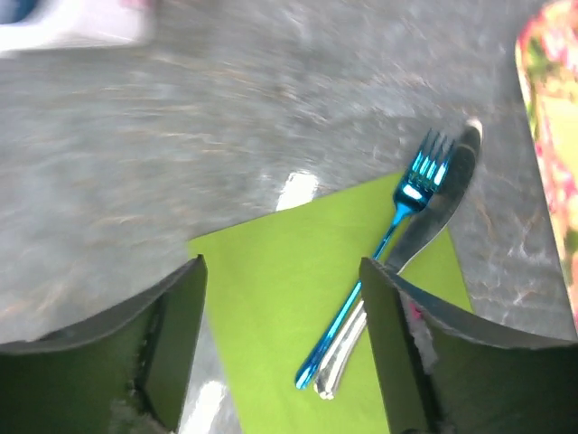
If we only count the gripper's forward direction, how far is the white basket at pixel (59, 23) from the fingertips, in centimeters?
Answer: around 14.4cm
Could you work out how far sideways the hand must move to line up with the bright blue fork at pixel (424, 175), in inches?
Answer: right by 3.7in
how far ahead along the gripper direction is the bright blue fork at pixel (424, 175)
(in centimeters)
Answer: around 9.4cm
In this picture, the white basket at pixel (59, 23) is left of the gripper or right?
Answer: left
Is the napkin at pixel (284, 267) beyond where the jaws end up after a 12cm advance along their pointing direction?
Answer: no
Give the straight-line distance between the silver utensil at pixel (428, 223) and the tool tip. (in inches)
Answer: around 5.4in
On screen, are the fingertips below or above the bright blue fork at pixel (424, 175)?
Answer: below
